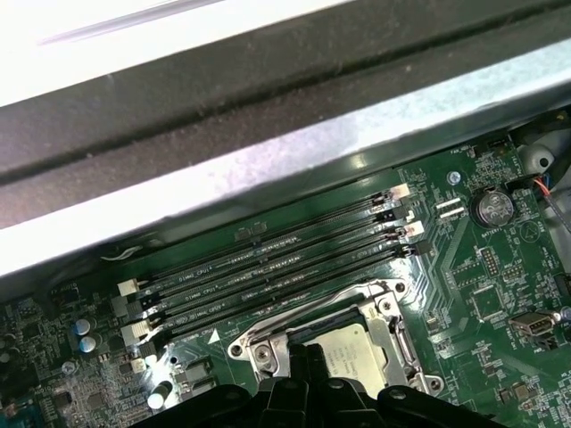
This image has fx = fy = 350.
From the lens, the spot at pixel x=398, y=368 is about 18.3 centimetres away.
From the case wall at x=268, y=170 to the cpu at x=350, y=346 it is 15.9 centimetres.
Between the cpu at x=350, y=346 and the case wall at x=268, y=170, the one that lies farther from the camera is the cpu.
